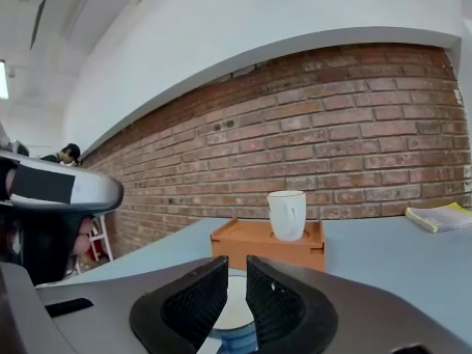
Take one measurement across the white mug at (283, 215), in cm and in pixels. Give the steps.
Real size ≈ 6.8 cm
Opposite edges: (269, 215), (305, 215)
Size in pixels = 305 − 269 = 36 px
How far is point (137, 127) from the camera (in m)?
1.03
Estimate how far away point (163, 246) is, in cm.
46.4
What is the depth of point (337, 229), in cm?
43.0
